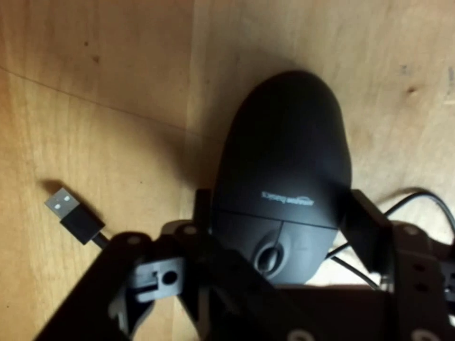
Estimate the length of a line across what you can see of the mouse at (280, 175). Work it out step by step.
Real size ≈ 5.7 cm
Endpoints: (220, 161), (349, 191)
Apparent size = sqrt((349 - 220)^2 + (191 - 161)^2) = 132 px
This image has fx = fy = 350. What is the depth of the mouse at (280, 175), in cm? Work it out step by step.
Depth = focal length * real size / apparent size = 350 * 5.7 / 132 = 15.1 cm
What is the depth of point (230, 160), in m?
0.148
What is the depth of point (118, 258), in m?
0.105
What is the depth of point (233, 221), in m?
0.148
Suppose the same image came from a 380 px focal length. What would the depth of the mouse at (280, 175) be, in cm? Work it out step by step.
Depth = focal length * real size / apparent size = 380 * 5.7 / 132 = 16.4 cm
